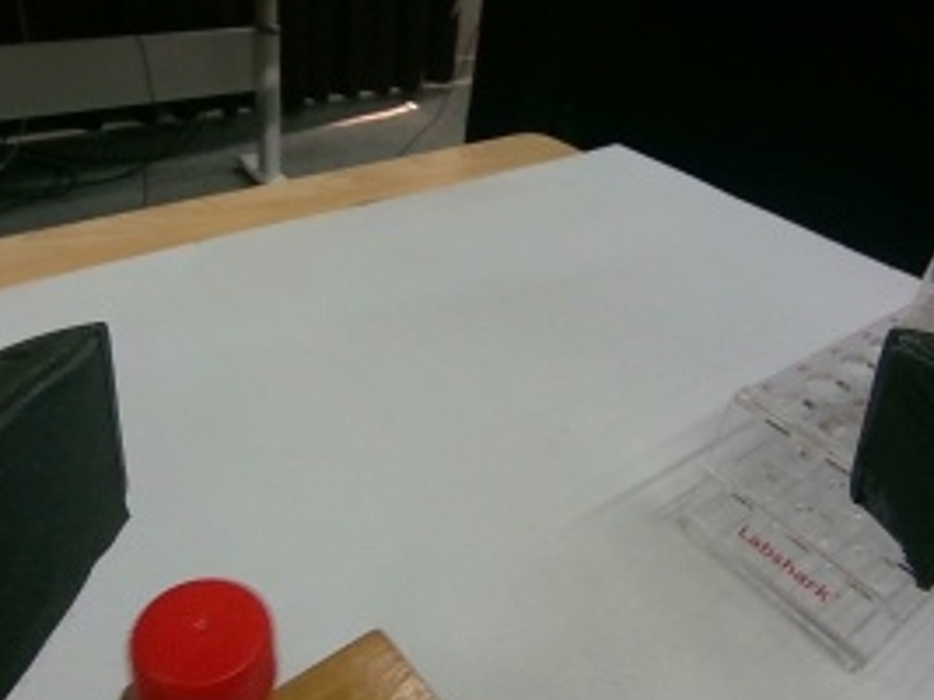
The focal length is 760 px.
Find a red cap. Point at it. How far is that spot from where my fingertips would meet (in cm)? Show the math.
Where the fingertips would meet: at (481, 377), depth: about 11.4 cm
Red cap: at (201, 656), depth: about 10.6 cm
Ahead = object depth - fingertip depth = 10.6 - 11.4 = -0.8 cm
Right of the fingertips: about -4.0 cm
Down from the fingertips: about 3.9 cm
Total distance = sqrt(ahead^2 + right^2 + down^2) = sqrt((-0.8)^2 + (-4.0)^2 + 3.9^2) = 5.6 cm
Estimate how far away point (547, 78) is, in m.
1.45
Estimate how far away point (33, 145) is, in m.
2.03
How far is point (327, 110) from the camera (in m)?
2.52
